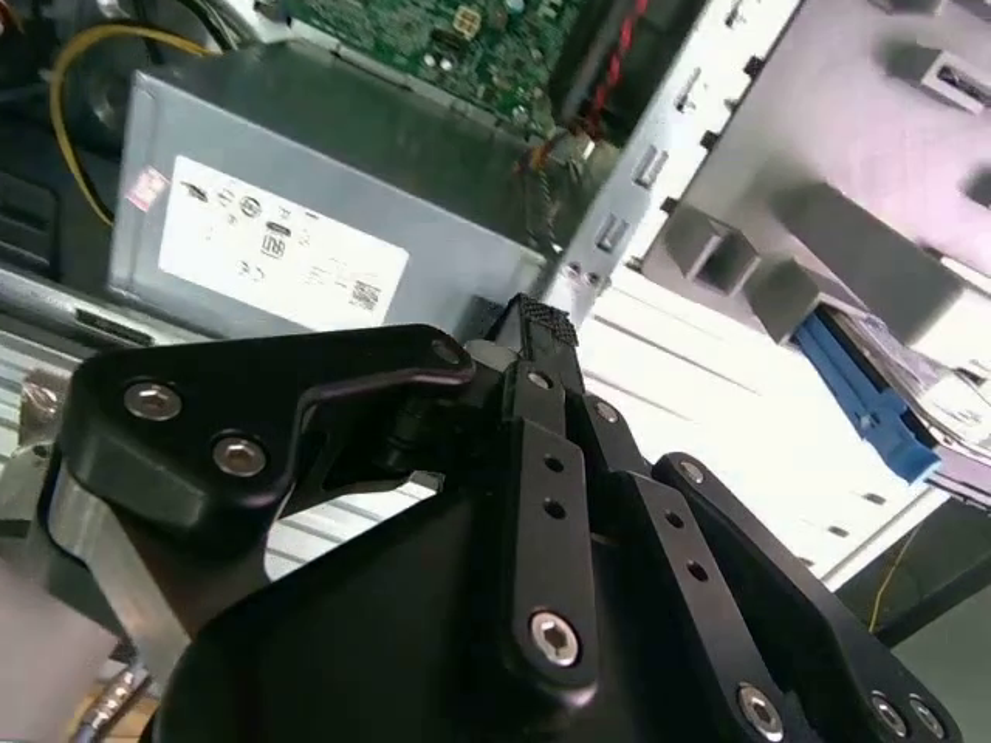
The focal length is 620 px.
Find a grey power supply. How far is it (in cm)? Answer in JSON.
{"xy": [301, 194], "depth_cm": 19.6}
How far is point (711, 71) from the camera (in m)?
0.158
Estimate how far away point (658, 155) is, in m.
0.171
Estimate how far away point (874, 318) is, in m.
0.349
